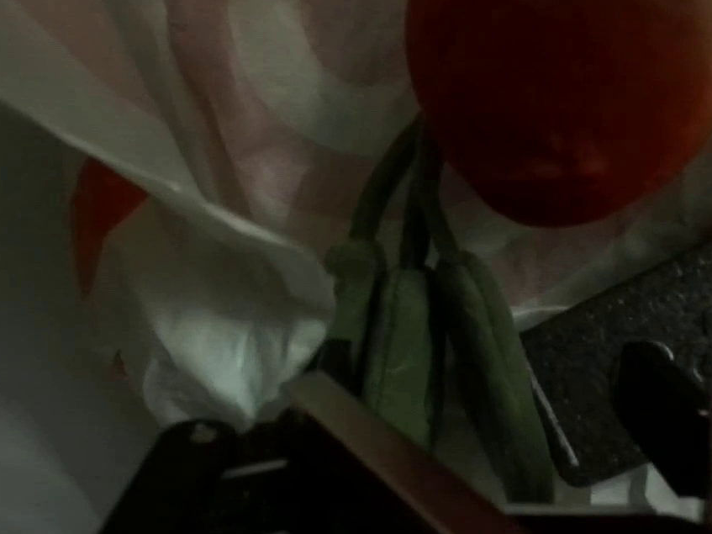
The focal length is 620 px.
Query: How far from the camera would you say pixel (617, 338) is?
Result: 0.185 m
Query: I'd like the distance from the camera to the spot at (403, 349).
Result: 0.163 m
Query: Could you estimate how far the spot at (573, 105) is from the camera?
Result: 0.125 m
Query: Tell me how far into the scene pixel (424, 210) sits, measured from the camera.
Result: 0.171 m
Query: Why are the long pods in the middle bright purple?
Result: The long pods in the middle are not purple; they are green.
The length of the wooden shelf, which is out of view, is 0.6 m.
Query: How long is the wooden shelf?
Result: The wooden shelf is 0.6 m long.
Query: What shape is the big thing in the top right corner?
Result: Rounded, like a ball
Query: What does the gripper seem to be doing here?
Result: Reaching toward the hanging pods
